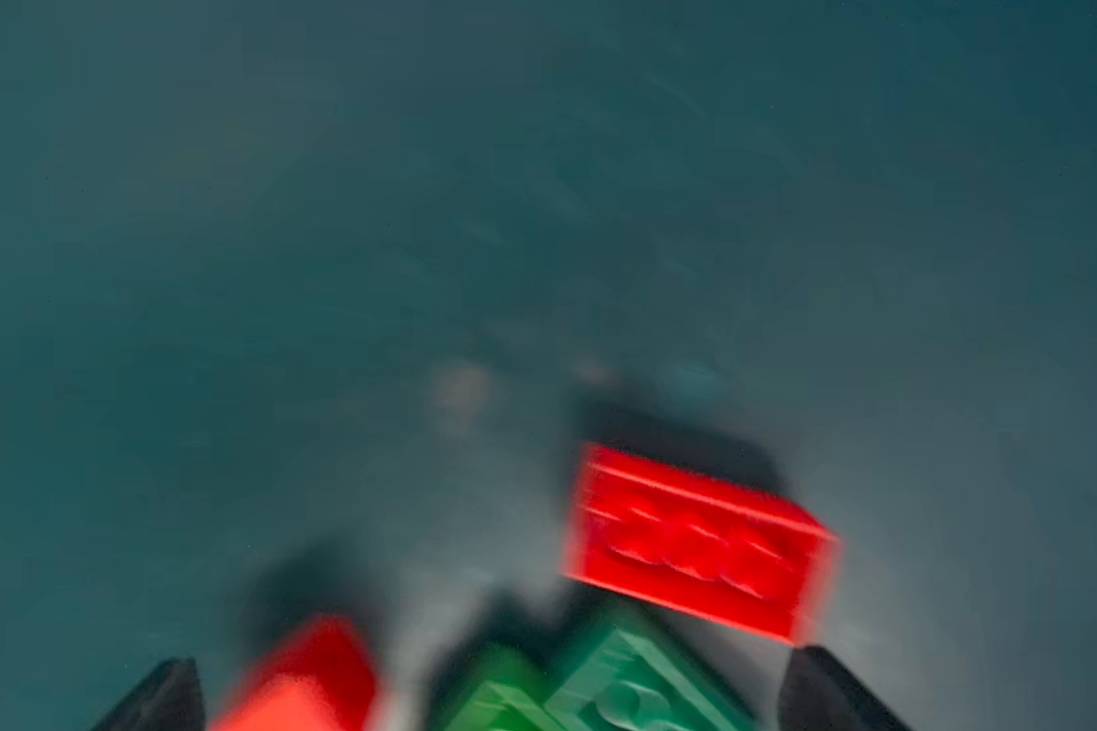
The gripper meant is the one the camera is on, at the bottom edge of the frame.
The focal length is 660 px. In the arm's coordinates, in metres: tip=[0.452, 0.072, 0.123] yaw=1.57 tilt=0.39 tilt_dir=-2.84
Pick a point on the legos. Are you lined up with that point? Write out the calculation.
Legos: pixel (699, 553)
Going straight down, the gripper lands at: (502, 456)
Error right in the image ≈ 0.056 m
Error up in the image ≈ -0.019 m
Image right, in the arm's axes = (cos(yaw), sin(yaw)) = (cos(1.57), sin(1.57)) = (0.001, 1.000)
Image up, in the arm's axes = (-sin(yaw), cos(yaw)) = (-1.000, 0.001)
Move = error right × image right + error up × image up = 0.056 × (0.001, 1.000) + (-0.019) × (-1.000, 0.001) = (0.019, 0.056) m
New position = tip + move = (0.452, 0.072) + (0.019, 0.056) = (0.471, 0.128) m
Length of the move = √(0.019² + 0.056²) = 0.059 m
Lined up (within 0.02 m)? 0.059 ≥ 0.02, so no
